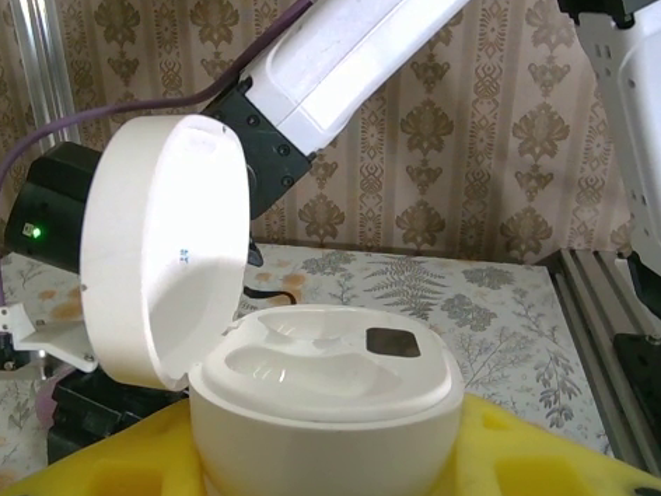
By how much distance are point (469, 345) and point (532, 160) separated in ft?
0.941

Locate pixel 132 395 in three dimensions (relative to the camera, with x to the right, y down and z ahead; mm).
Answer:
(-118, 88, 325)

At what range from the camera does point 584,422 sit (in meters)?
0.444

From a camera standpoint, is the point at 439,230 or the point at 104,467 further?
the point at 439,230

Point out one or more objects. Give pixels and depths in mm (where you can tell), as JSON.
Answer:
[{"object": "white egg-shaped charging case", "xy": [324, 415], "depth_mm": 64}, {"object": "lid", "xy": [164, 252]}]

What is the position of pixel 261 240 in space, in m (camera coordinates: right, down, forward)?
(-0.105, -0.012, 0.822)

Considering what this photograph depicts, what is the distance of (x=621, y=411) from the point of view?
1.507ft

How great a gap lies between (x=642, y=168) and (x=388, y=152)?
1.345 feet

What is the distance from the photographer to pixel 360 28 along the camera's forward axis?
0.276m

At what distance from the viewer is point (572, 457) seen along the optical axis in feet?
0.228

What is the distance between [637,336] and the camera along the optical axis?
536mm

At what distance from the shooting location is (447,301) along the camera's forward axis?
61.5 cm

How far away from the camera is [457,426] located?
73 mm

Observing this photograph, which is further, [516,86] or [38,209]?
[516,86]

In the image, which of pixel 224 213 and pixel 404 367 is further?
pixel 224 213

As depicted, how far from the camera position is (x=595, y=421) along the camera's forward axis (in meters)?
0.446

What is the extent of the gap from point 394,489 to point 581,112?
69.4 cm

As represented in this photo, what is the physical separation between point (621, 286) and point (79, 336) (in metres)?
0.581
